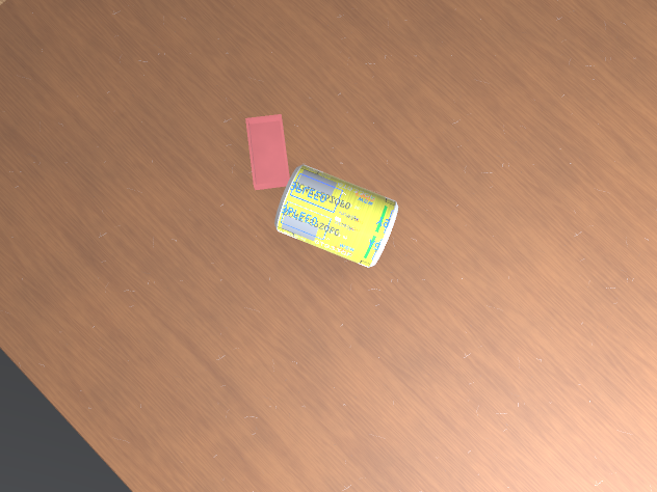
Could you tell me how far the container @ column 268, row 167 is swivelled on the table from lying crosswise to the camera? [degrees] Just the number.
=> 82
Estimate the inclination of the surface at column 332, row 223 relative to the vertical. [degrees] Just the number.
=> 65
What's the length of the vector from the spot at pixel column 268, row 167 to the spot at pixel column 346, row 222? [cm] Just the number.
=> 13.2
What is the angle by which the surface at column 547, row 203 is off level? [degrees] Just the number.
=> 0
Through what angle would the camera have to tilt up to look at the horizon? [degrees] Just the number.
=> 82
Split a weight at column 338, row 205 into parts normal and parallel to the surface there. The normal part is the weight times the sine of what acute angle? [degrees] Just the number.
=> 85
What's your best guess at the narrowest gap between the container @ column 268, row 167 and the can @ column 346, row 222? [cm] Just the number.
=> 0.6
